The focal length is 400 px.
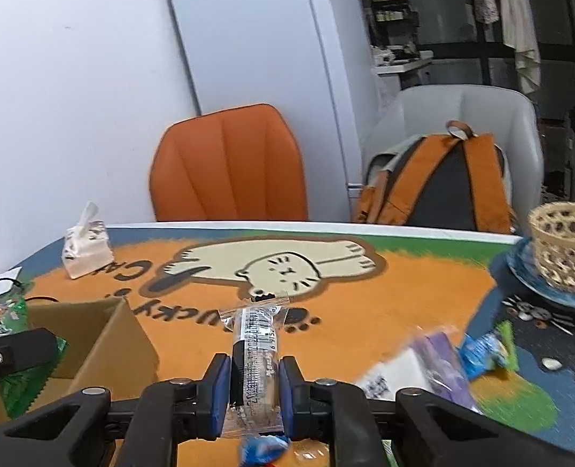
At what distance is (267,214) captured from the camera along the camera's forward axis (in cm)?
121.0

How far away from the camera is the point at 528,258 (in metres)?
0.39

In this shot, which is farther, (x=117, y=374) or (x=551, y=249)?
(x=551, y=249)

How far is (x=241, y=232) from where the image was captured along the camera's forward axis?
2.186 ft

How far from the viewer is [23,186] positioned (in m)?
0.81

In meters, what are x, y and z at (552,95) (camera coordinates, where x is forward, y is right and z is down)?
(2.452, 2.055, -1.099)

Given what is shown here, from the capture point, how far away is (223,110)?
1.24 meters

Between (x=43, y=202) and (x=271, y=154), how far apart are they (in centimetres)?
64.7

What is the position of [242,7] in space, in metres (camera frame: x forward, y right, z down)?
(1.089, -0.124, -0.700)

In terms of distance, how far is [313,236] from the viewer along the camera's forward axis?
60.3 centimetres

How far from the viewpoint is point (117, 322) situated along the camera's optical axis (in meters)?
0.30

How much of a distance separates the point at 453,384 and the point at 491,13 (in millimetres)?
2393

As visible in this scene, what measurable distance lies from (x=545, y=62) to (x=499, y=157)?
8.228ft

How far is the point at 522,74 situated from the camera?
2049 mm

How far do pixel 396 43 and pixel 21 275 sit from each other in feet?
9.81

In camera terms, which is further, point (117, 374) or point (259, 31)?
point (259, 31)

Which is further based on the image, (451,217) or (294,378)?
(451,217)
